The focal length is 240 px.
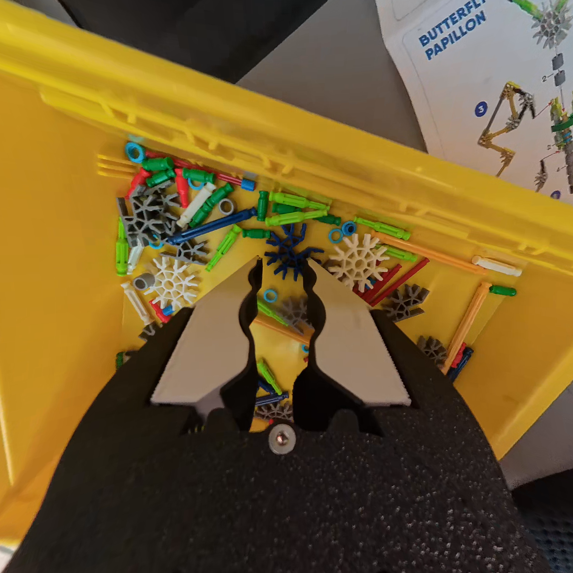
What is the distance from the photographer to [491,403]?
166 millimetres

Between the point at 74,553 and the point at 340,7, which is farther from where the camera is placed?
the point at 340,7

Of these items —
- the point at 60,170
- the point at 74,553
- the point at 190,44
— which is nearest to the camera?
the point at 74,553

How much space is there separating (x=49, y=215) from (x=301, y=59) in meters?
0.142

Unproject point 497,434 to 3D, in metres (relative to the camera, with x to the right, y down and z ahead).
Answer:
(0.139, 0.098, 0.159)

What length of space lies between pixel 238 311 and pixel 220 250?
0.071 meters

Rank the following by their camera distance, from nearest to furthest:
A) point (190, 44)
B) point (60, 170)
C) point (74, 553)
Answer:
point (74, 553) < point (60, 170) < point (190, 44)

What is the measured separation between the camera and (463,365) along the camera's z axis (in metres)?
0.187

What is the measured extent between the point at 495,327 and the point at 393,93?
17.0 centimetres

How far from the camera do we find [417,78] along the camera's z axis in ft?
0.415

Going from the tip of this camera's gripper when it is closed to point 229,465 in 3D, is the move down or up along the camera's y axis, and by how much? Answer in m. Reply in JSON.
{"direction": "down", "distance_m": 0.050}

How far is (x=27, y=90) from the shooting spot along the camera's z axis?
3.20 inches

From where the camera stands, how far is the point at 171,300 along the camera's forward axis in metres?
0.169

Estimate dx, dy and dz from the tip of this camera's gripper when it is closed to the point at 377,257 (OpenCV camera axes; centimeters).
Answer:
(5.8, -0.4, 0.1)

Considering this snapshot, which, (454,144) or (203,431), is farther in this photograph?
(454,144)

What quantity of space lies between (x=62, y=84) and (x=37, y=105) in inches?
1.45

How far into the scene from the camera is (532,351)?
151 millimetres

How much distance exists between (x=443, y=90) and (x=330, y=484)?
182 mm

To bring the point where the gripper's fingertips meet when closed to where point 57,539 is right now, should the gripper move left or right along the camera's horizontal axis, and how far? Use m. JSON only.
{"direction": "left", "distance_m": 0.039}

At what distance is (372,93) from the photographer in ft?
0.430

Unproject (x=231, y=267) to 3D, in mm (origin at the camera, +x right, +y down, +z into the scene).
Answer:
(-37, -13, 162)

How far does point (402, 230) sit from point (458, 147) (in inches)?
2.16

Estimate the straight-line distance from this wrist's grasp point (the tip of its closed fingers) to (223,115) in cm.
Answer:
10.5

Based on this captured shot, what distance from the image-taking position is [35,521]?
4.5cm

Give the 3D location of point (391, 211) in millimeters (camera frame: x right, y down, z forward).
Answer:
(43, -31, 97)

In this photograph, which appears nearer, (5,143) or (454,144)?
(5,143)

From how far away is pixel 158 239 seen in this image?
149 mm
